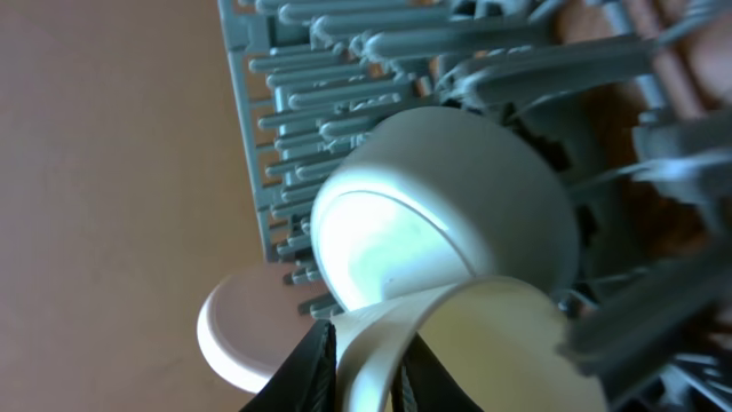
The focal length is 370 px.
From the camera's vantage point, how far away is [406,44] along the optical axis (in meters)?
0.140

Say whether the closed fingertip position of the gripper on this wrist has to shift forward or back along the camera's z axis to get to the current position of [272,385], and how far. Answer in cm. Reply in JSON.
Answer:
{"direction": "back", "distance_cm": 3.3}

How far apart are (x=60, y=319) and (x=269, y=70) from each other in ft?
1.508

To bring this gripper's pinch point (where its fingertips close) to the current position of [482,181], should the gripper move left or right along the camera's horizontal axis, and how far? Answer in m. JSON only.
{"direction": "right", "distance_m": 0.040}

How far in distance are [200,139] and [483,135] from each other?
0.415m

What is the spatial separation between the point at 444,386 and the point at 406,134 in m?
0.097

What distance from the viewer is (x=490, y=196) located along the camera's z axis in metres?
0.122

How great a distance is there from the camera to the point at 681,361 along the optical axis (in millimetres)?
146

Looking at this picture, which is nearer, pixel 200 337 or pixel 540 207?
pixel 540 207

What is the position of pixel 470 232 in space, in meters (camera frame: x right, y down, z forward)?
(0.035, 0.009, 0.119)

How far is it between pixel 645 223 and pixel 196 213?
49.8 centimetres

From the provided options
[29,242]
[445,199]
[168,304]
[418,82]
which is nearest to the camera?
[445,199]

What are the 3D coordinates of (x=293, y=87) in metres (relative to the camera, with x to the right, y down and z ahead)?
(-0.055, -0.093, 0.296)

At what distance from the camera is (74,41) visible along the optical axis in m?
0.353

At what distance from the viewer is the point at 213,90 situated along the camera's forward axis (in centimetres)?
43.7

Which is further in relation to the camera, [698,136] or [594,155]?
[594,155]

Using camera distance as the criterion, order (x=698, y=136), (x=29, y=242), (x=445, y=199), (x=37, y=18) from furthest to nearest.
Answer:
(x=29, y=242) > (x=37, y=18) > (x=445, y=199) > (x=698, y=136)

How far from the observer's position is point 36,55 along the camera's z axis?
0.347 m

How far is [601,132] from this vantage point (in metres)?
0.159

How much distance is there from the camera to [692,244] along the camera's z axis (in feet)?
0.465

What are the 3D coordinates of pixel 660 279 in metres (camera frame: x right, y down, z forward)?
(0.089, 0.023, 0.110)

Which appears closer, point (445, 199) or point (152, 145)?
point (445, 199)

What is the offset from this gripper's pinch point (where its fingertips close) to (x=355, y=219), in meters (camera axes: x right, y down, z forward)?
(-0.003, -0.029, 0.052)

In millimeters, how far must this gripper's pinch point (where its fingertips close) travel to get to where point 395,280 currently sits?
52

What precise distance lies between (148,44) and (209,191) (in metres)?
0.193

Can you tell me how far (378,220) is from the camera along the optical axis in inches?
5.46

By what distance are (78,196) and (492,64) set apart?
492mm
